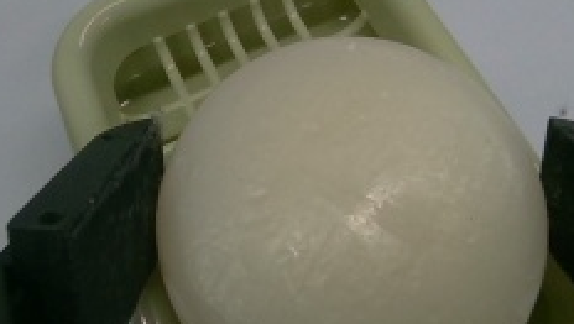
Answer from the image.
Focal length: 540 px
[request] I'd like the distance from the camera to the surface at (x=426, y=265). Report lengths in mm.
[reply] 72 mm
[request] What's the straight distance from the surface at (x=35, y=233) over to the surface at (x=451, y=223)? Report lengths in mm.
[reply] 53 mm
[request] How far away from the viewer does the surface at (x=35, y=233) sit? Report lengths in mm.
[reply] 65 mm
[request] I'd like the distance from the camera to the surface at (x=451, y=223). Report lengths in mm.
[reply] 74 mm
[request] Is the surface at (x=216, y=68) more remote from the camera than the surface at (x=505, y=166)?
[reply] yes
[request] What's the camera's distance to the surface at (x=1, y=268)? Report lengths in mm.
[reply] 67 mm
[request] Along the viewing direction, how far away is the surface at (x=362, y=213)? Report lengths in mm.
[reply] 73 mm
[request] How far is the surface at (x=362, y=213) located from the surface at (x=426, y=265)? Report lengths in mm.
[reply] 11 mm
